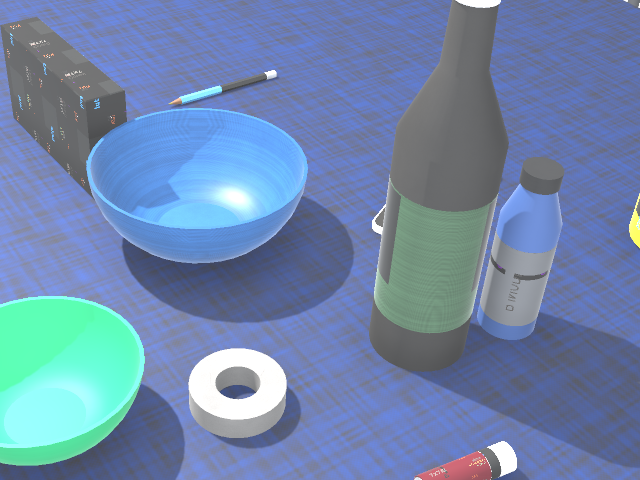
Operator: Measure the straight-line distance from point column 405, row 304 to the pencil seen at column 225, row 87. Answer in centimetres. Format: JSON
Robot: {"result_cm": 44.0}
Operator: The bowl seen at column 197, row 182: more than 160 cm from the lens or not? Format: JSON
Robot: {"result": false}
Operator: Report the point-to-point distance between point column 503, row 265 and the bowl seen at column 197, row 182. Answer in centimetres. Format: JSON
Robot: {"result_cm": 30.6}
